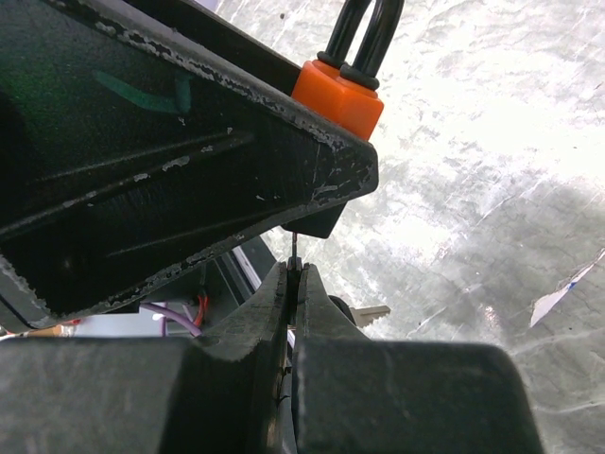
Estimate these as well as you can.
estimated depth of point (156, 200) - 80mm
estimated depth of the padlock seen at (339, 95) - 91mm
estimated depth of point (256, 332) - 80mm
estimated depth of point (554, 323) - 170mm
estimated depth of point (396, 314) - 230mm
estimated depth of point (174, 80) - 68mm
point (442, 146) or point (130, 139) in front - point (130, 139)
